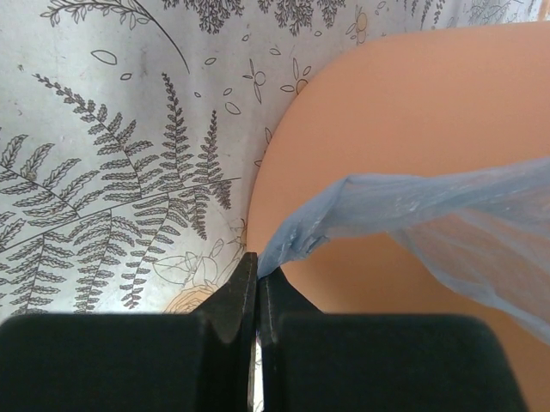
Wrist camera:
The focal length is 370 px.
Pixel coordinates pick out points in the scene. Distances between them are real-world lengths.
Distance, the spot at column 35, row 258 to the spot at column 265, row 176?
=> 10.6 cm
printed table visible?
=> Yes
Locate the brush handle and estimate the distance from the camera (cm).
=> Brush handle not found
